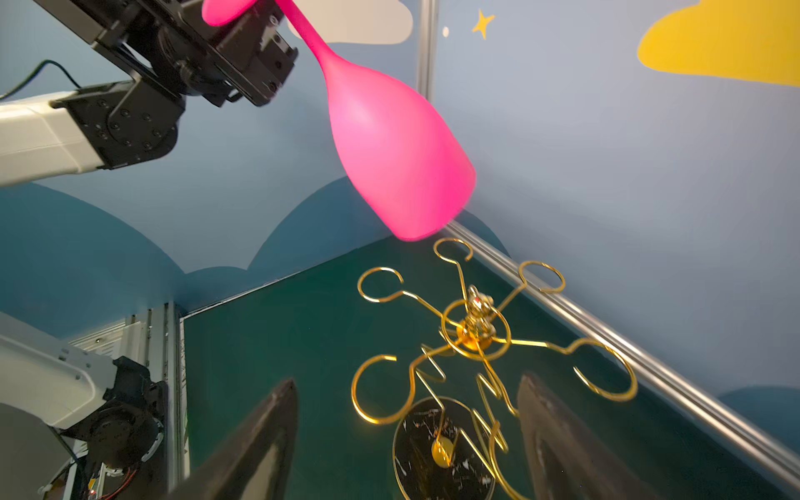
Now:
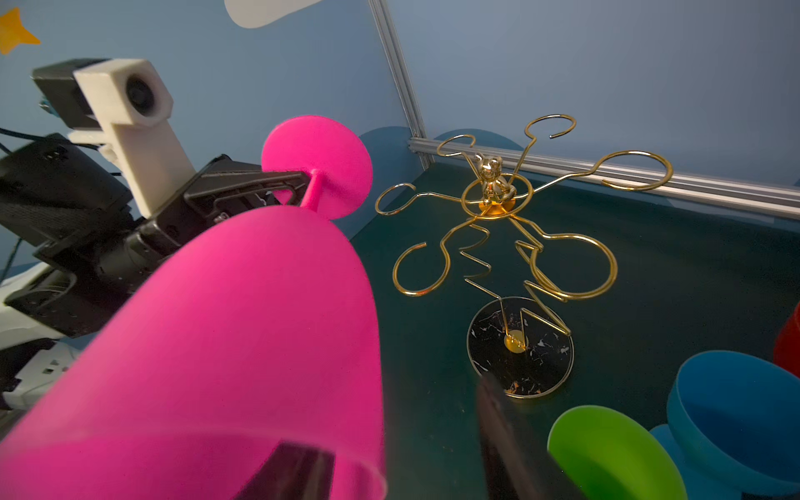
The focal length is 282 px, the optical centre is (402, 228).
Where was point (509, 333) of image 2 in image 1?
[439, 439]
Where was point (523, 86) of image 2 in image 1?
[525, 202]
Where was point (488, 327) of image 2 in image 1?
[421, 424]
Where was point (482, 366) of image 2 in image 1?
[402, 466]
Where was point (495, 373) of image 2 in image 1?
[413, 479]
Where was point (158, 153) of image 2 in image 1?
moved
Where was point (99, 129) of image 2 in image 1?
moved
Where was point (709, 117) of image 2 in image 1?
[669, 308]
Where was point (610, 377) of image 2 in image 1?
out of view
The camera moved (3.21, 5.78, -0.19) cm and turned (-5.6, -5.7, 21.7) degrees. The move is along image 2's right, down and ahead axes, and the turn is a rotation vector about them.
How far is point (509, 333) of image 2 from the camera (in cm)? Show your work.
In image 1: (439, 439)
Lens distortion: small, but non-square pixels can throw off triangulation
Estimated depth: about 45.8 cm
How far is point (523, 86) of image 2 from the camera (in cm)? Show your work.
In image 1: (525, 202)
Lens distortion: small, but non-square pixels can throw off triangulation
Estimated depth: about 60.9 cm
